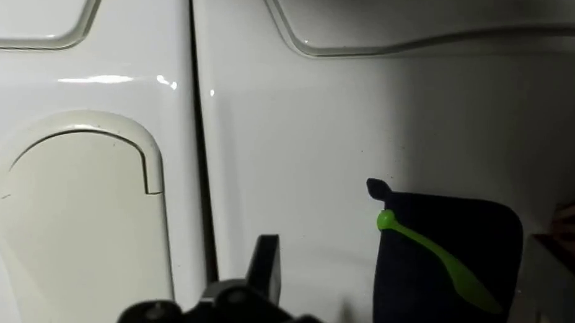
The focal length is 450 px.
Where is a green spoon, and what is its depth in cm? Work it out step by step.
Location: (471, 288)
Opposite edges: (379, 212), (500, 312)
Size in pixels = sqrt((500 - 379)^2 + (312 - 212)^2) = 157 px
Real size ≈ 15.8 cm
Distance = focal length * real size / size in pixels = 450 * 15.8 / 157 = 45.3 cm
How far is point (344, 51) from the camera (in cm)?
39.5
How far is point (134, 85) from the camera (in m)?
0.367
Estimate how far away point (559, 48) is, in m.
0.434
